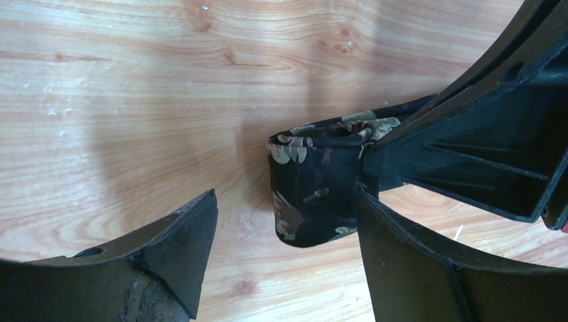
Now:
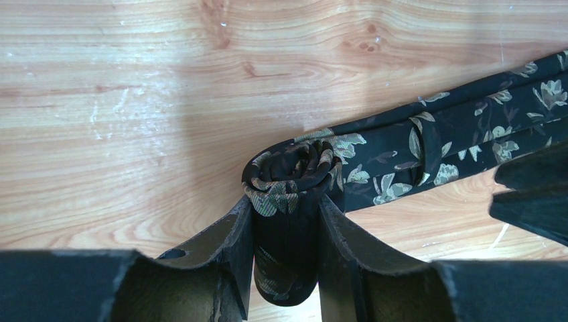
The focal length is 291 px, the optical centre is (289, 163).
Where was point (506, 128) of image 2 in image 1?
hidden
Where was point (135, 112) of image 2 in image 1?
[101, 88]
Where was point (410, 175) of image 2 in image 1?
hidden
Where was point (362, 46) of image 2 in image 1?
[337, 47]
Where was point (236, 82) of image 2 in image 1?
[215, 68]
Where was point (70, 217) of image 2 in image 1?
[2, 208]
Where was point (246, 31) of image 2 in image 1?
[228, 17]
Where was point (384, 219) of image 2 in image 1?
hidden
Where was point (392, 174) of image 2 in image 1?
hidden
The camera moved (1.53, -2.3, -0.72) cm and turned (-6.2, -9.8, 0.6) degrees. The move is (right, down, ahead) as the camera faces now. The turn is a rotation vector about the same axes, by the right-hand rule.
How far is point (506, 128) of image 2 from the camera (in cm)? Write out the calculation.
In image 1: hidden, so can't triangulate
Depth ≈ 20.7 cm
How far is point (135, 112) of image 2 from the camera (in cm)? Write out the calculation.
In image 1: (101, 88)
Lens distortion: small
With the camera's turn undone = (101, 88) rotated by (6.2, 9.8, -0.6) degrees = (160, 63)
Shift in y = 63 - 112 = -49 px
Pixels from centre = 63 - 163 = -100 px
Depth = (focal length * move down - pixels from centre * move ahead) / shift = (291 * (-2.3) - (-100) * (-0.72)) / (-49) = (-669.3 - 72) / (-49) = -741.3 / (-49) = 15.1 cm
